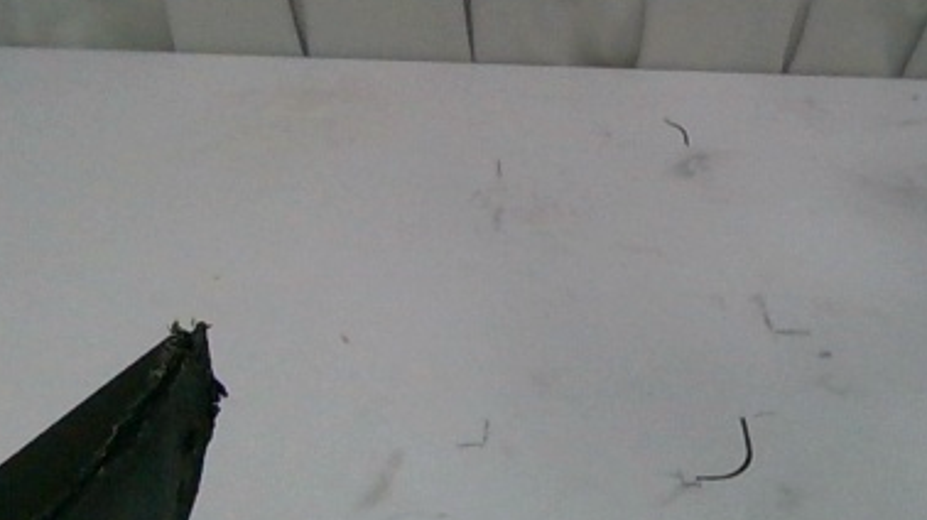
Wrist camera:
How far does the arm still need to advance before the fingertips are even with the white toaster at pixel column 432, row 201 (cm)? no white toaster in this image
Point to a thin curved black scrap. column 727, row 459
